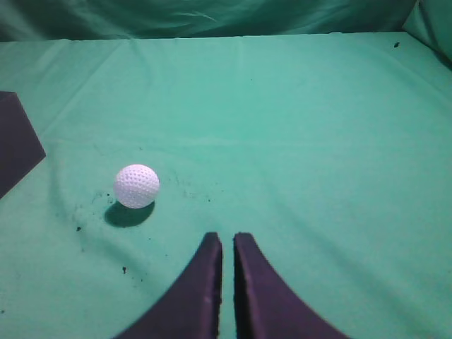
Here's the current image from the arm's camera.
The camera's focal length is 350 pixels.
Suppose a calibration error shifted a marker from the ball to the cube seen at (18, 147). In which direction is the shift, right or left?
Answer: left
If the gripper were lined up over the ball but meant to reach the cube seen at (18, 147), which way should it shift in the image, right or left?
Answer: left
